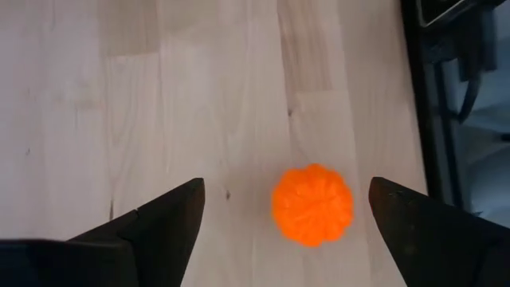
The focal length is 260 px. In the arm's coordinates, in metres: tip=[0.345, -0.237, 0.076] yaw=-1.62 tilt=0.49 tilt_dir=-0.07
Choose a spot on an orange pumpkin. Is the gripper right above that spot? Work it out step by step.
Orange pumpkin: at (311, 204)
Spot straight below the gripper: (272, 188)
Error right in the image ≈ 0.022 m
Error up in the image ≈ -0.009 m
Image right, in the arm's axes = (cos(yaw), sin(yaw)) = (cos(-1.62), sin(-1.62)) = (-0.049, -0.999)
Image up, in the arm's axes = (-sin(yaw), cos(yaw)) = (0.999, -0.049)
Move = error right × image right + error up × image up = 0.022 × (-0.049, -0.999) + (-0.009) × (0.999, -0.049) = (-0.010, -0.022) m
Goal = tip + move = (0.345, -0.237) + (-0.010, -0.022) = (0.335, -0.259) m
Distance to move = √((-0.010)² + (-0.022)²) = 0.024 m
Lined up (within 0.02 m)? 0.024 ≥ 0.02, so no
